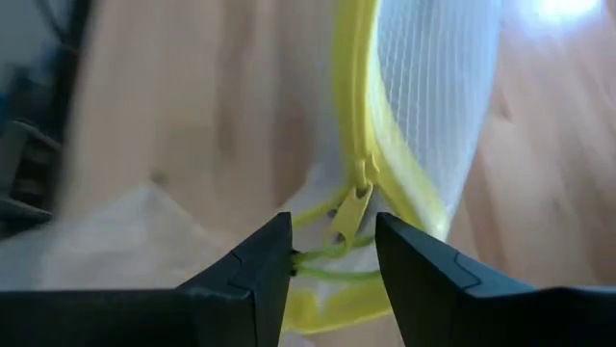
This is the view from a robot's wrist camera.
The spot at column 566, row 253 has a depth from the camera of 294mm.
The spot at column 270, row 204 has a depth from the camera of 234mm.
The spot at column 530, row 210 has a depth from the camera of 300mm.
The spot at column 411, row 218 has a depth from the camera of 106mm.
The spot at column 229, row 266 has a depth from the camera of 67mm.
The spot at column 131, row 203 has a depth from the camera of 207mm.
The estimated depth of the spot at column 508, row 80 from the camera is 358mm.
